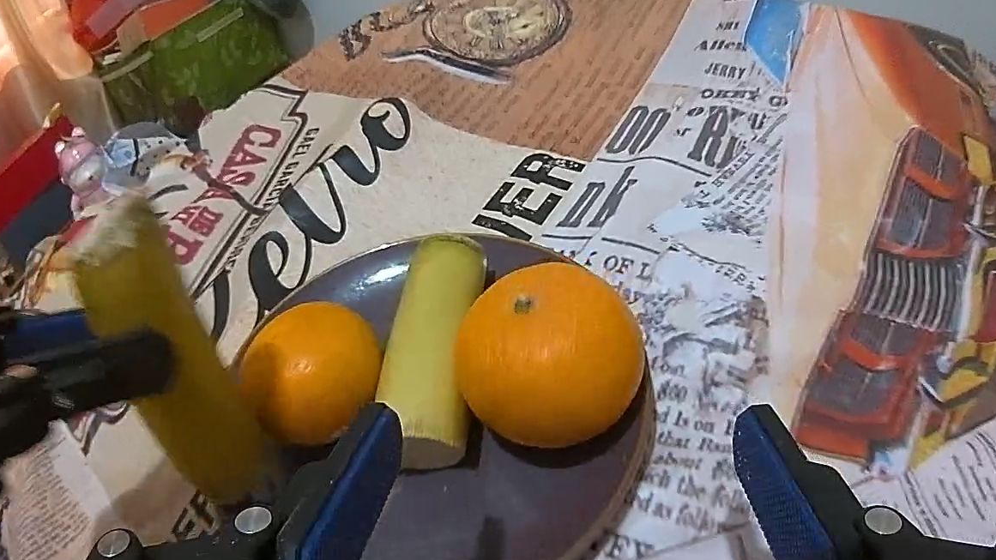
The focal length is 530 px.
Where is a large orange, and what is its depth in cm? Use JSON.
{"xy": [548, 345], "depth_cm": 16.7}
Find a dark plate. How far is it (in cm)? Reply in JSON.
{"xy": [491, 530], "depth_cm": 17.1}
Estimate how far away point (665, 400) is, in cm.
20.8
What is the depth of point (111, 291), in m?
0.103
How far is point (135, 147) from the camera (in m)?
0.519
